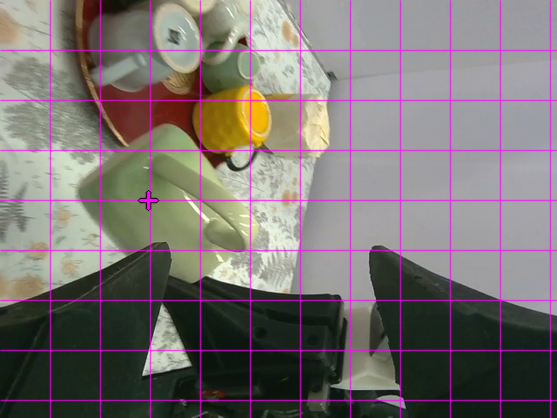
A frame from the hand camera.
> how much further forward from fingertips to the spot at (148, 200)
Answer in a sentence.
The fingertips would draw level with the spot at (148, 200) after a forward move of 5.1 cm.
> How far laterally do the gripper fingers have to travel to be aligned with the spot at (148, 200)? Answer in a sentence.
Lining my fingers up with the spot at (148, 200) takes a sideways move of 7.1 cm left.
